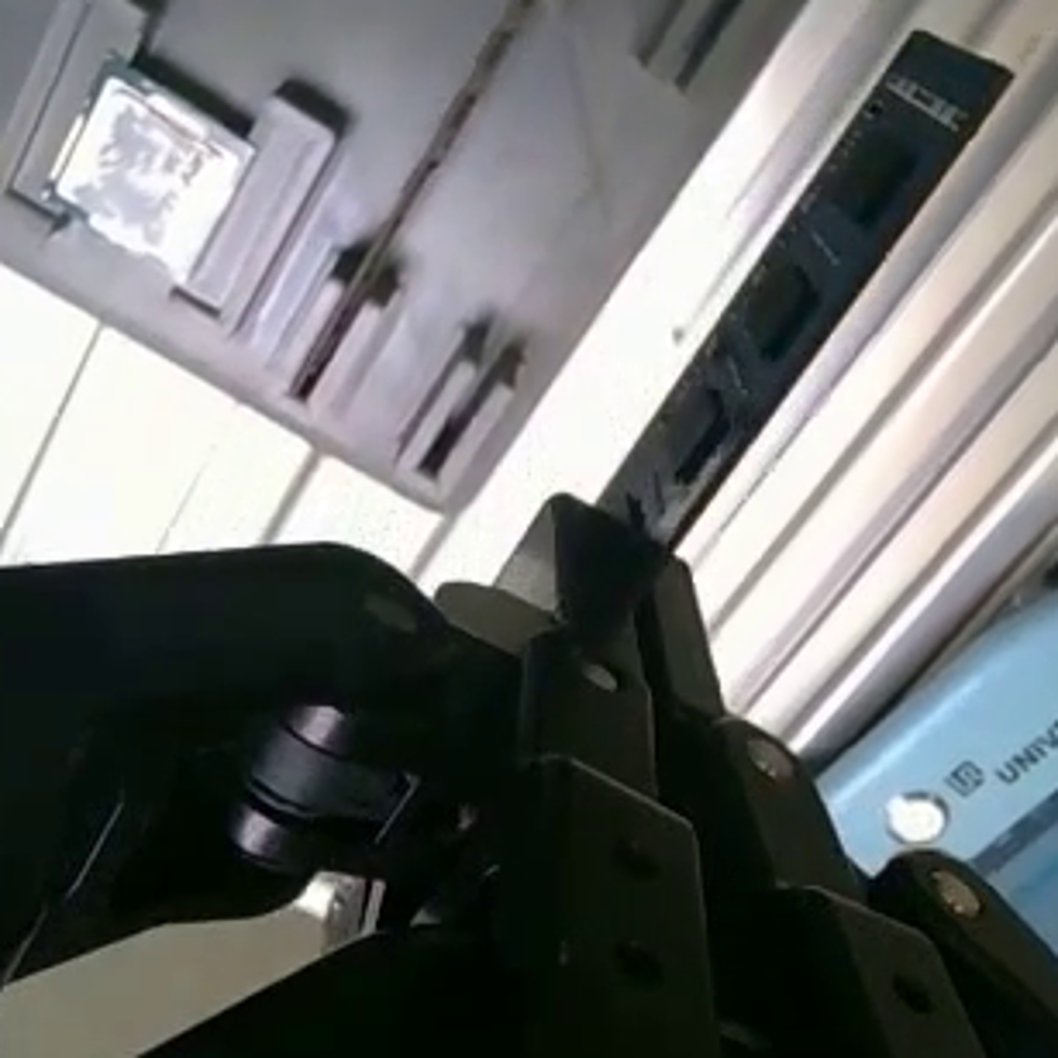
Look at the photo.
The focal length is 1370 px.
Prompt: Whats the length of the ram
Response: about 0.060m

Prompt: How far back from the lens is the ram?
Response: about 0.146m

